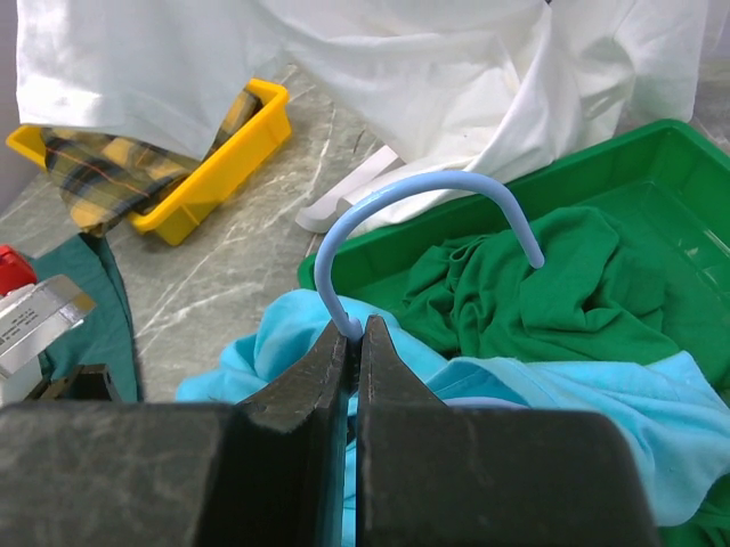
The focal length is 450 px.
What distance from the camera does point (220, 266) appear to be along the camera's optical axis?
499 mm

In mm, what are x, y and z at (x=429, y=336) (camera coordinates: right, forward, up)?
(44, 354, -52)

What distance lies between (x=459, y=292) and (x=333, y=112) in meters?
0.371

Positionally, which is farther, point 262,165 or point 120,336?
point 262,165

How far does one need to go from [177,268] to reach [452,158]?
330mm

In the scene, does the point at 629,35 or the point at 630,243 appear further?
the point at 629,35

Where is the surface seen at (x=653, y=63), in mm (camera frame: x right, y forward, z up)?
(221, 351, 165)

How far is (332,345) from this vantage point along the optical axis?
0.364ft

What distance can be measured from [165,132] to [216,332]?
196 millimetres

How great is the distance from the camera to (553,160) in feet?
1.306

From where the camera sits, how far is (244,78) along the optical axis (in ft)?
1.172

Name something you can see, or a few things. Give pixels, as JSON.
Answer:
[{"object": "hanger", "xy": [420, 184]}]

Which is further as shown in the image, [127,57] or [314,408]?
[127,57]

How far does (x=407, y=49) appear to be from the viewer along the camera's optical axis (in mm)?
379

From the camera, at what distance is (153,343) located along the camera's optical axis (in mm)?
459

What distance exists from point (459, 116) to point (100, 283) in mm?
432

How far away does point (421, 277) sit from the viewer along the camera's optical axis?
397 mm

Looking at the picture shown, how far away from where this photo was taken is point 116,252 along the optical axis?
0.547m
